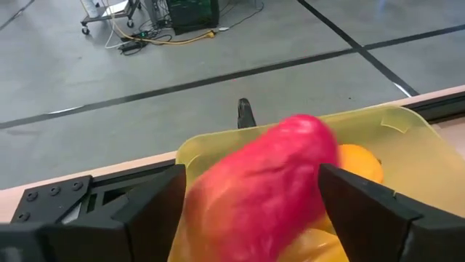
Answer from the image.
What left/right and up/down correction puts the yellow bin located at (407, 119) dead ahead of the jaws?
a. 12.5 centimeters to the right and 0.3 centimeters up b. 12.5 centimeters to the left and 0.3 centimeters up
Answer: a. 12.5 centimeters to the right and 0.3 centimeters up
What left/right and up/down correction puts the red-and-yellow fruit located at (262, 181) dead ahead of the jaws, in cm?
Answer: 0.3 centimeters to the right and 0.4 centimeters down
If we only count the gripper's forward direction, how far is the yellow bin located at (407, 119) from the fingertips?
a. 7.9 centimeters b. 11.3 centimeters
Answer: a. 7.9 centimeters
